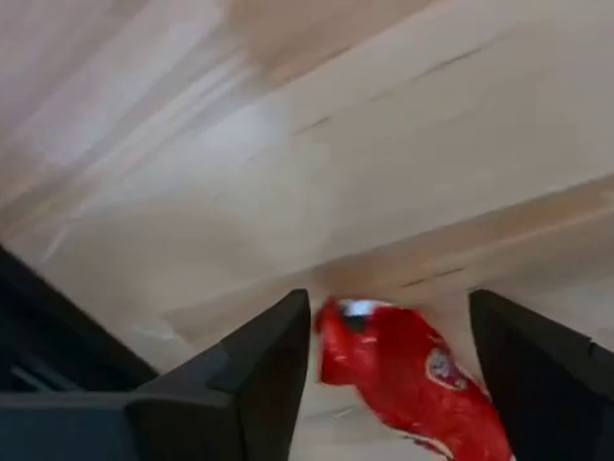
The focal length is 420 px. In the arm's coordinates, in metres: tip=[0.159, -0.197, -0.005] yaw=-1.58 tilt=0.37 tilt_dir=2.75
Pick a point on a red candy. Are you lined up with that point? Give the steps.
Red candy: pixel (409, 377)
Spot straight below the gripper: (393, 306)
Gap right in the picture: about 0.006 m
Gap up in the picture: about -0.012 m
Picture right, in the arm's axes = (cos(yaw), sin(yaw)) = (cos(-1.58), sin(-1.58)) = (-0.009, -1.000)
Picture up, in the arm's axes = (-sin(yaw), cos(yaw)) = (1.000, -0.009)
Move = gap right * picture right + gap up * picture up = 0.006 * (-0.009, -1.000) + (-0.012) * (1.000, -0.009) = (-0.012, -0.006) m
Goal = tip + move = (0.159, -0.197) + (-0.012, -0.006) = (0.147, -0.203) m
Distance to move = sqrt((-0.012)^2 + (-0.006)^2) = 0.013 m
Lined up (within 0.02 m)? 0.013 < 0.02, so yes
